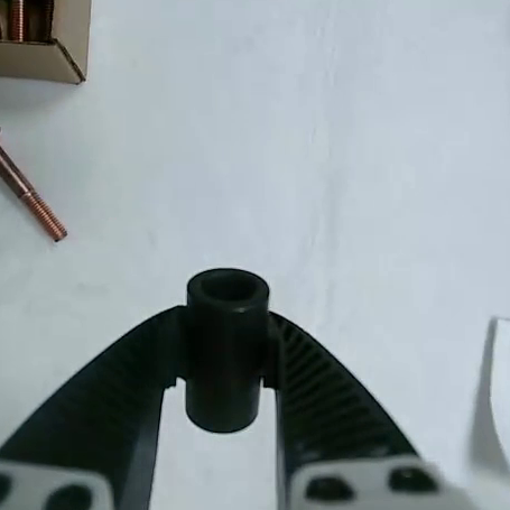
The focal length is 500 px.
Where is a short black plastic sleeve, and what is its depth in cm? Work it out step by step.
Location: (226, 344)
Endpoints: (221, 433), (231, 270)
Span in the image = √((231 - 221)² + (433 - 270)²) = 163 px
Real span ≈ 4.2 cm
Depth = focal length × real span / span in the image = 500 × 4.2 / 163 = 12.9 cm
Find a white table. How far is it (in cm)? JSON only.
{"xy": [343, 153], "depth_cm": 27.9}
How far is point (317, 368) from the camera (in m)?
0.11
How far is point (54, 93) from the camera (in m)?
0.27
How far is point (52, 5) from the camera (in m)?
0.26
